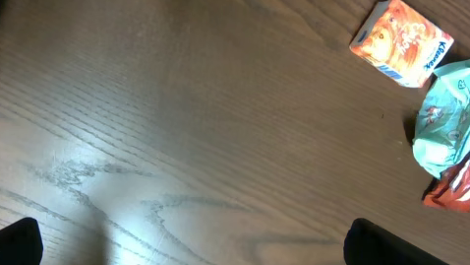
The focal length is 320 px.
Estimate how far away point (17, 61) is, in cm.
28.4
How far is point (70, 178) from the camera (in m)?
0.31
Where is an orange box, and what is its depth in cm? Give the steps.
Location: (400, 42)
Edges: (367, 19), (434, 65)
Size in the image = sqrt((434 - 367)^2 + (65 - 19)^2) = 81 px
True size: about 7.4 cm
Depth = focal length * true size / size in the image = 320 * 7.4 / 81 = 29.2 cm
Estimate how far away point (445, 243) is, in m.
0.37
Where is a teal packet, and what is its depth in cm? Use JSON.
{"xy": [457, 105], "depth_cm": 30.3}
